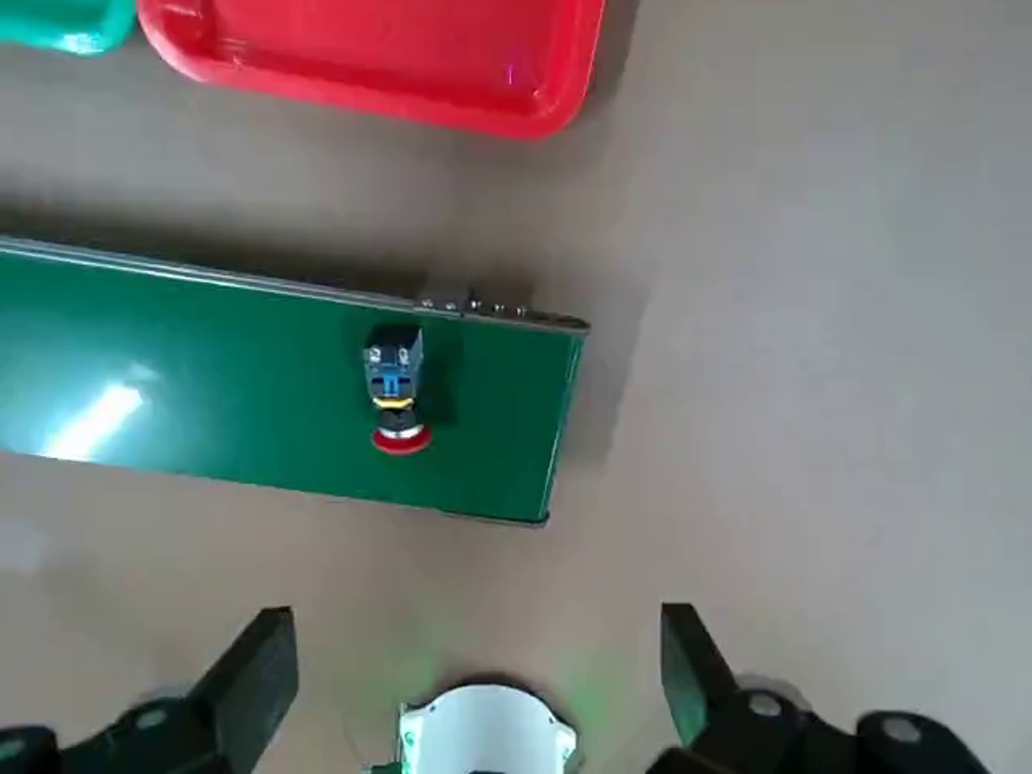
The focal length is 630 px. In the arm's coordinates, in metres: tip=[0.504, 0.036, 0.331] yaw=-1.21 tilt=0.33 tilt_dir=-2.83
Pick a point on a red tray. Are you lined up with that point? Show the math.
Red tray: at (481, 65)
Spot straight below the gripper: (514, 271)
Offset right in the picture ~ -0.019 m
Offset up in the picture ~ 0.134 m
Picture right, in the arm's axes = (cos(yaw), sin(yaw)) = (cos(-1.21), sin(-1.21)) = (0.353, -0.936)
Picture up, in the arm's axes = (-sin(yaw), cos(yaw)) = (0.936, 0.353)
Move = offset right * picture right + offset up * picture up = -0.019 * (0.353, -0.936) + 0.134 * (0.936, 0.353) = (0.119, 0.065) m
Target = tip + move = (0.504, 0.036) + (0.119, 0.065) = (0.623, 0.101) m
Distance to move = sqrt(0.119**2 + 0.065**2) = 0.136 m
Lined up (within 0.02 m)? 0.136 >= 0.02, so no
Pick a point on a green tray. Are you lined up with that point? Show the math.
Green tray: at (141, 363)
Spot straight below the gripper: (514, 271)
Offset right in the picture ~ -0.247 m
Offset up in the picture ~ -0.043 m
Picture right, in the arm's axes = (cos(yaw), sin(yaw)) = (cos(-1.21), sin(-1.21)) = (0.353, -0.936)
Picture up, in the arm's axes = (-sin(yaw), cos(yaw)) = (0.936, 0.353)
Move = offset right * picture right + offset up * picture up = -0.247 * (0.353, -0.936) + (-0.043) * (0.936, 0.353) = (-0.127, 0.216) m
Target = tip + move = (0.504, 0.036) + (-0.127, 0.216) = (0.377, 0.252) m
Distance to move = sqrt((-0.127)**2 + 0.216**2) = 0.251 m
Lined up (within 0.02 m)? 0.251 >= 0.02, so no
